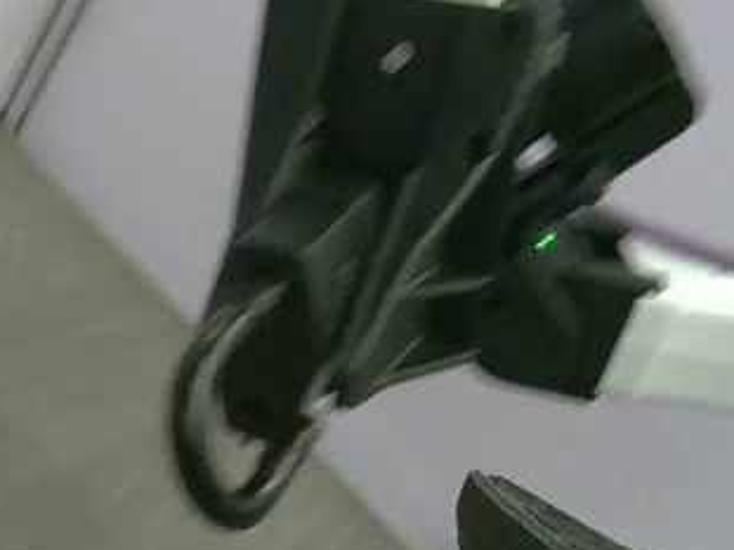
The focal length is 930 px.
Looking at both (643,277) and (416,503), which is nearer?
(643,277)

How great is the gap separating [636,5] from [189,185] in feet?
2.088

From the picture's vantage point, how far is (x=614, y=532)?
0.834 metres

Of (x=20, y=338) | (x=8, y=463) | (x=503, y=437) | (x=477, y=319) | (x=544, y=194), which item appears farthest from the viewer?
(x=503, y=437)

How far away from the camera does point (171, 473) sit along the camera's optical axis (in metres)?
0.698

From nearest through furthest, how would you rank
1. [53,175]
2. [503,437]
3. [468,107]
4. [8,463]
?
[468,107]
[8,463]
[503,437]
[53,175]

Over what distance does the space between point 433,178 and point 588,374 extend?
162 mm

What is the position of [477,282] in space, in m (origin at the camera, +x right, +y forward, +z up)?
(0.031, 0.276, -0.003)

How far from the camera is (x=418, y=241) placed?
236mm

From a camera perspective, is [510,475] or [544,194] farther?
[510,475]

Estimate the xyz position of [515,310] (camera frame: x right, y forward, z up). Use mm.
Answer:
(54, 360, -14)

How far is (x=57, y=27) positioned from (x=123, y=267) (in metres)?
0.263

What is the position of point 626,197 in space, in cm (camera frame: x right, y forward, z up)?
(20.2, 78.4, 5.9)

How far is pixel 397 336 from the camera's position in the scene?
242 millimetres

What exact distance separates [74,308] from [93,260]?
8.8 centimetres

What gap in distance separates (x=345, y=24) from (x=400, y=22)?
15mm

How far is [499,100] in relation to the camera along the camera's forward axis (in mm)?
256

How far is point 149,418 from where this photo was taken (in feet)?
2.404

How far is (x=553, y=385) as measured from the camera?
1.245ft

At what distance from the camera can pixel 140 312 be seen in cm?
84.6

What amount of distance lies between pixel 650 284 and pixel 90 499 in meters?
0.417

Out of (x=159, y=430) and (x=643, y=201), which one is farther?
(x=643, y=201)

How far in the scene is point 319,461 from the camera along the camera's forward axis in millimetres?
850
